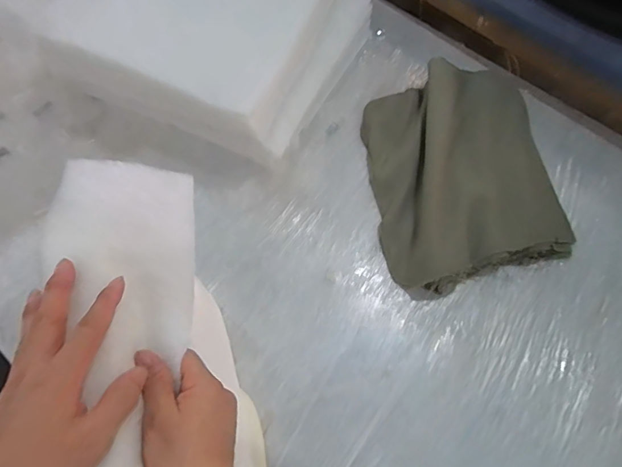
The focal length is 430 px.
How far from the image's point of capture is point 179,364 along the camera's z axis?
1.289 feet

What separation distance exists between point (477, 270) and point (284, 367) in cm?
39.6

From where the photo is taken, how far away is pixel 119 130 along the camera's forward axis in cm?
91.9

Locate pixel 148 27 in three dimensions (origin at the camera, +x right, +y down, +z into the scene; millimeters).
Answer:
(-335, -424, 894)

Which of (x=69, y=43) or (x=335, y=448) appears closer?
(x=335, y=448)

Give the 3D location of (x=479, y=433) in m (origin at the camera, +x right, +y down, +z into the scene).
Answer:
(0.274, 0.324, 0.705)

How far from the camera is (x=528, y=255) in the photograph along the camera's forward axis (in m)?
0.827

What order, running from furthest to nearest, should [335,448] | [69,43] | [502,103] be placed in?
[502,103] > [69,43] > [335,448]

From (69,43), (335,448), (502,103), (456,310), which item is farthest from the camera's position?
(502,103)

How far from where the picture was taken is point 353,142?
0.958 m

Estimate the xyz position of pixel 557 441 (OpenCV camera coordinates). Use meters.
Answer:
(0.397, 0.334, 0.697)

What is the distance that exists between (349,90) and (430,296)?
1.687 feet

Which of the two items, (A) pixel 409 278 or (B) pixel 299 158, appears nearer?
(A) pixel 409 278

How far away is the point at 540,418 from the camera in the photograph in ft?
2.349

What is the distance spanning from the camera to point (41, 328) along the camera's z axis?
34.2 cm

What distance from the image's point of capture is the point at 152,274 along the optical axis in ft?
1.374

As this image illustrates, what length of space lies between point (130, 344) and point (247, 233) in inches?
18.57

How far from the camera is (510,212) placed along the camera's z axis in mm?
817

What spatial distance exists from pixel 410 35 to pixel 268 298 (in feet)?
2.558

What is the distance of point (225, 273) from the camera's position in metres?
0.812

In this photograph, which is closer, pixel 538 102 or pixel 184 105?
pixel 184 105

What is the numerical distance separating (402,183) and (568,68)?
0.536 m

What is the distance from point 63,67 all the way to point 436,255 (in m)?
0.847
